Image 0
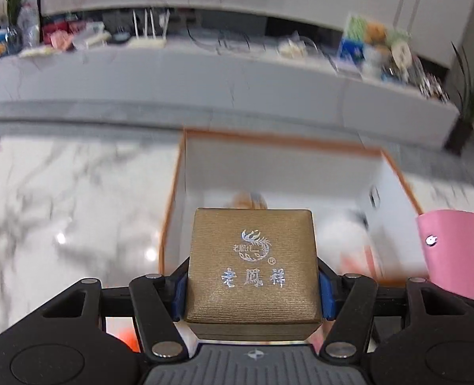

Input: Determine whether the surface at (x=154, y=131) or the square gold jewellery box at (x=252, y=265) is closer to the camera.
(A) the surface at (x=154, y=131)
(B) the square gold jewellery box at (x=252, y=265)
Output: B
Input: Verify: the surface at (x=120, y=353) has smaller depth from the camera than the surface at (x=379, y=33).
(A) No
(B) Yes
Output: B
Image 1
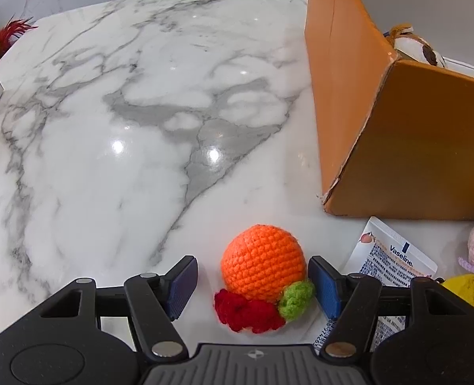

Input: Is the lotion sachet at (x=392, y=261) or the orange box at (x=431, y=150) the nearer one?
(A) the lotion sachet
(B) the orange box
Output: B
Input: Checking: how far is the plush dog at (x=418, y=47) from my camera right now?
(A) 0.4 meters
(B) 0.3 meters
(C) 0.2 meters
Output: C
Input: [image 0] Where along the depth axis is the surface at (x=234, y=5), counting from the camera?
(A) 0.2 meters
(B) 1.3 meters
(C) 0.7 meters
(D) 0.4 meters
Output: B
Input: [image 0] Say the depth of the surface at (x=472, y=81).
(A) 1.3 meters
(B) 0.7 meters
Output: A
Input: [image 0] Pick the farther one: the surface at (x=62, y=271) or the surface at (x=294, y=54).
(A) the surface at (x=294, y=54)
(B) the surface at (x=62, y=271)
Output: A
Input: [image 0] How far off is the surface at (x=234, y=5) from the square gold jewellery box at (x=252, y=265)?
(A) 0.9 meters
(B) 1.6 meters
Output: B
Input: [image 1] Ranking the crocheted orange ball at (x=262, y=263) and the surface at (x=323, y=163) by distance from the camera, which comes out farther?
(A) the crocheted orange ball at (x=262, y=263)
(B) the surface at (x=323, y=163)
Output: B
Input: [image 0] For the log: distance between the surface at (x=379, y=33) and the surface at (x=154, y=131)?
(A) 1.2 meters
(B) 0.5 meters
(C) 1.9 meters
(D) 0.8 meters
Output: A
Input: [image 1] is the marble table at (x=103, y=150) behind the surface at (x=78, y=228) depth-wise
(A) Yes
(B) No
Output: A
